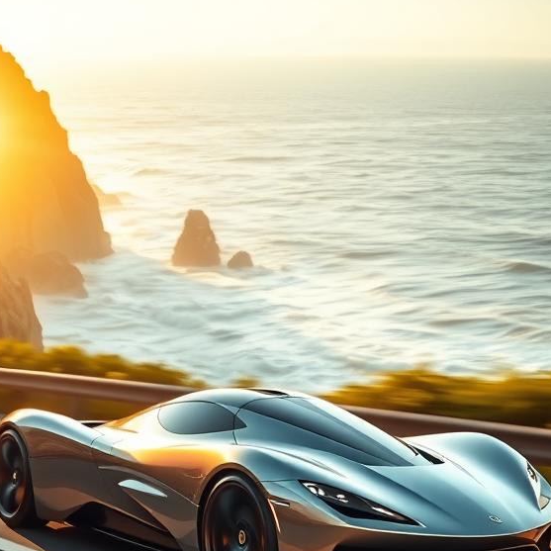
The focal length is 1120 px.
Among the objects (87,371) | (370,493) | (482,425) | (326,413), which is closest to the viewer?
(370,493)

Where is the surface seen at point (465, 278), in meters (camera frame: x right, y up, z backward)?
(12.60, -0.25, -75.81)

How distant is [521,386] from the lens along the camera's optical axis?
431 inches

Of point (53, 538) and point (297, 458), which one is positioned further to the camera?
point (53, 538)

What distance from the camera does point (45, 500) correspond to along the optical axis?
719 cm

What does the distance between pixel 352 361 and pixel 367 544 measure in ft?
182

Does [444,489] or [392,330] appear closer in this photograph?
[444,489]

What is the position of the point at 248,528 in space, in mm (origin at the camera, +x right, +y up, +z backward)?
(-134, -1286, -5638)

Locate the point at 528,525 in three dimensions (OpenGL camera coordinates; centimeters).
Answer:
(120, -119, -533)

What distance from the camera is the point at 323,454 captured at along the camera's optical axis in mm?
5644

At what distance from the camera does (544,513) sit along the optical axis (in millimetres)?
5604

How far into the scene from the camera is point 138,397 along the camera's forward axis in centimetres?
1282

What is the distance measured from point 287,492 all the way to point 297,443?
1.52 ft

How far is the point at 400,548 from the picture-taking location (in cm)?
502

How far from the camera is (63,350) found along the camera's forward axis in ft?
56.9

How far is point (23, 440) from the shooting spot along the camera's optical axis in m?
7.50

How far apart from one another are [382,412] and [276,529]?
448 centimetres

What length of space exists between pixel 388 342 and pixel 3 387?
47.7 metres

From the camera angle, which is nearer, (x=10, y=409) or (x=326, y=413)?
(x=326, y=413)

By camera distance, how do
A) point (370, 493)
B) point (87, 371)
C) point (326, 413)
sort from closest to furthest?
point (370, 493)
point (326, 413)
point (87, 371)

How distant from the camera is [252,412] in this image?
612 cm

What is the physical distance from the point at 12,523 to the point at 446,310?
59.3 meters

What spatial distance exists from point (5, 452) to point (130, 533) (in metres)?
1.73
